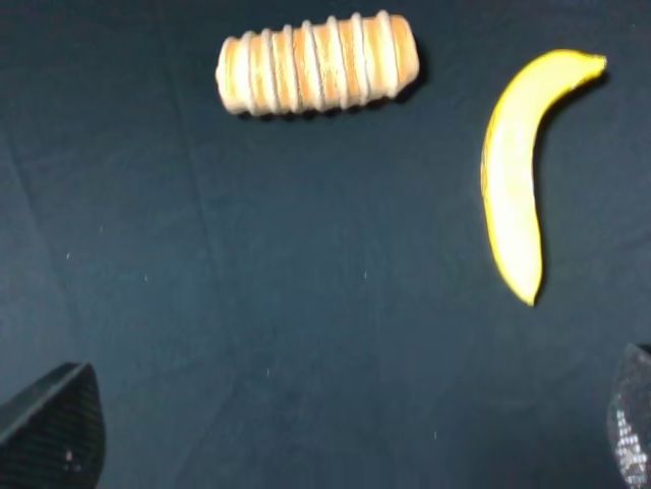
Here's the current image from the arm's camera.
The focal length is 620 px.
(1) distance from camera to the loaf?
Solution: It's about 16.8 inches away.
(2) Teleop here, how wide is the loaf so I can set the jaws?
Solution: Around 2.4 inches, I'd say.
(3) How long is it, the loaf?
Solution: It measures roughly 5.6 inches.
